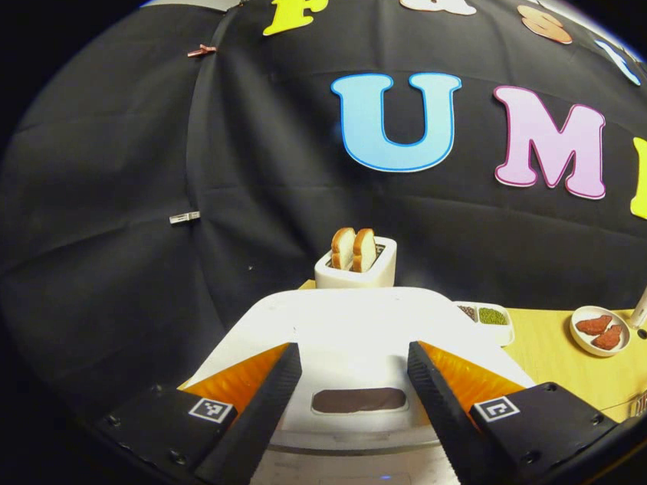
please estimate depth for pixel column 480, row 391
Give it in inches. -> I'd estimate 2.9 inches.
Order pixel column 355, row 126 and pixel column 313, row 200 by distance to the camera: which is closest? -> Pixel column 355, row 126 is closer to the camera.
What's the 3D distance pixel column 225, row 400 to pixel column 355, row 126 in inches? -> 24.6 inches
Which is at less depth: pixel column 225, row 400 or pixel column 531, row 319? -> Pixel column 225, row 400.
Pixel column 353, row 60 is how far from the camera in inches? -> About 18.4 inches.
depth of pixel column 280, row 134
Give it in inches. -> It's 24.4 inches away.
